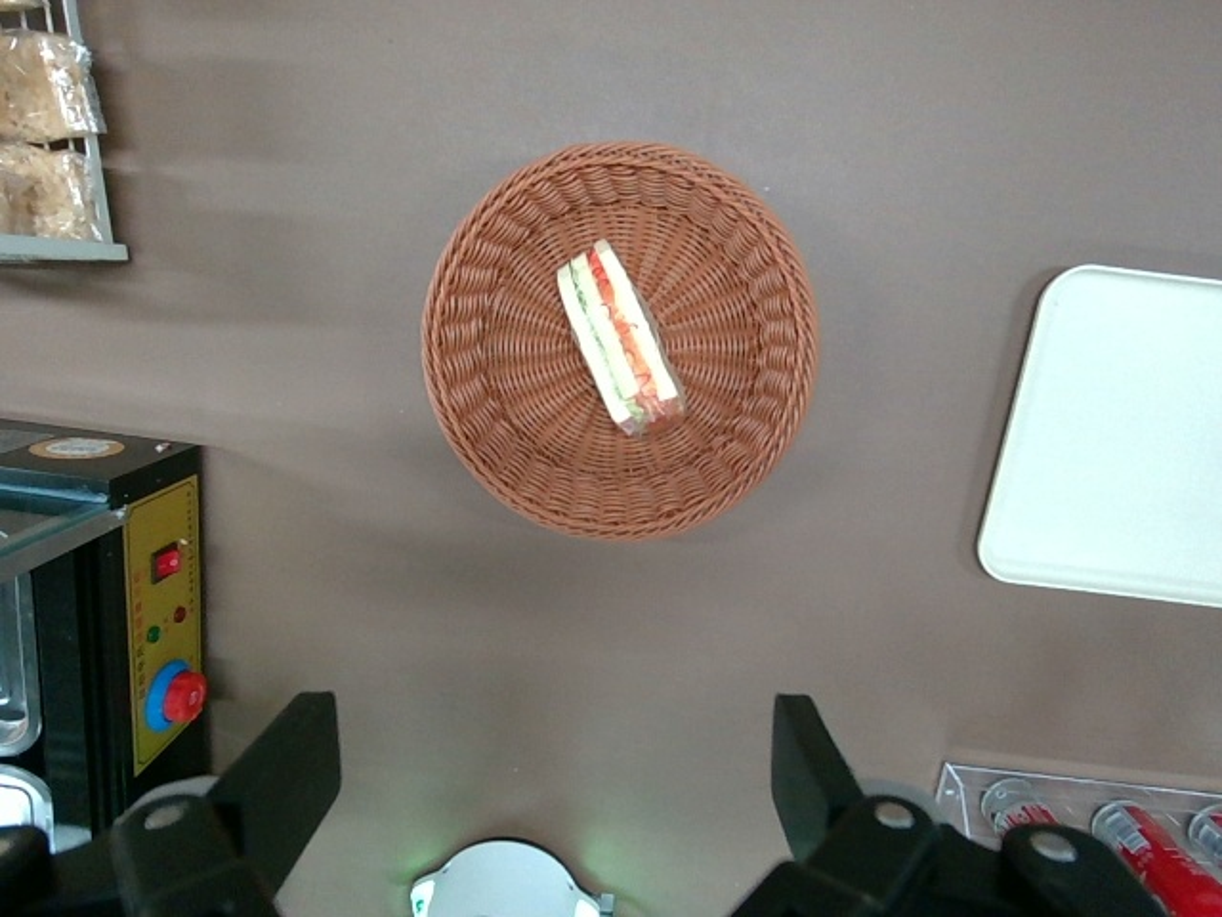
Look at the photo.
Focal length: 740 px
Operator: At what distance from the camera does the basket at (707, 253) appear?
Robot: 57cm.
Operator: Give your best guess for how wide the basket at (707, 253) is.
Robot: 29cm.
